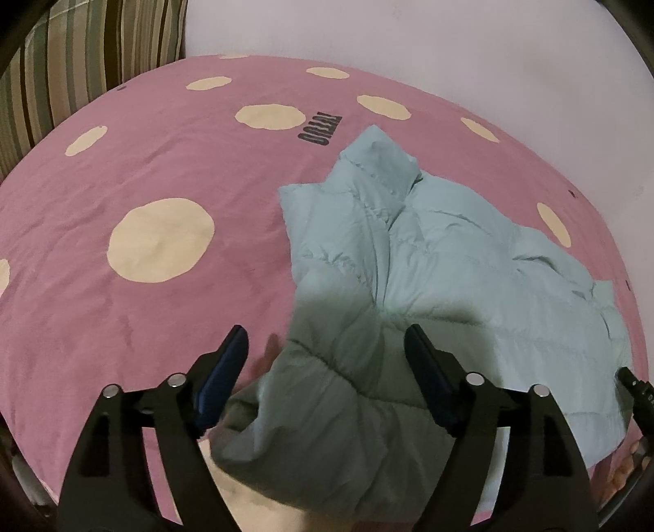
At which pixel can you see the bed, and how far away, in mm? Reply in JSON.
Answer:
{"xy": [143, 164], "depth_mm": 224}

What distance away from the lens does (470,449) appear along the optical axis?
0.138 feet

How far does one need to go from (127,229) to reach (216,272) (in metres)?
0.10

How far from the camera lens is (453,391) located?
68 mm

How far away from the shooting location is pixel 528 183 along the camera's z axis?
372 millimetres

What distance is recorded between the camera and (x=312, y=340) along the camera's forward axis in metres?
0.11

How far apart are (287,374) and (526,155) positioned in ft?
2.43

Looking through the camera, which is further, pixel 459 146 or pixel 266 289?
pixel 459 146

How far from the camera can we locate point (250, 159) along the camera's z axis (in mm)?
250

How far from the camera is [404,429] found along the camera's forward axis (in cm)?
10.7

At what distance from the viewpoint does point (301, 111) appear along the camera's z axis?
343 mm

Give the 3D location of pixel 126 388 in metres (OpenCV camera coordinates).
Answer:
(-0.127, 0.078, 0.107)

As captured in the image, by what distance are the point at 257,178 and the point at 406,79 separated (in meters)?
0.63

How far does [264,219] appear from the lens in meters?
0.20

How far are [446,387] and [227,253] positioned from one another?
0.16m

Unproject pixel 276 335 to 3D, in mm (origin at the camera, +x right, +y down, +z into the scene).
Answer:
(-32, 44, 150)

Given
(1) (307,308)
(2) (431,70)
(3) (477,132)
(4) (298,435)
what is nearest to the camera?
(4) (298,435)

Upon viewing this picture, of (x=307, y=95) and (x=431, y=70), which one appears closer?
(x=307, y=95)
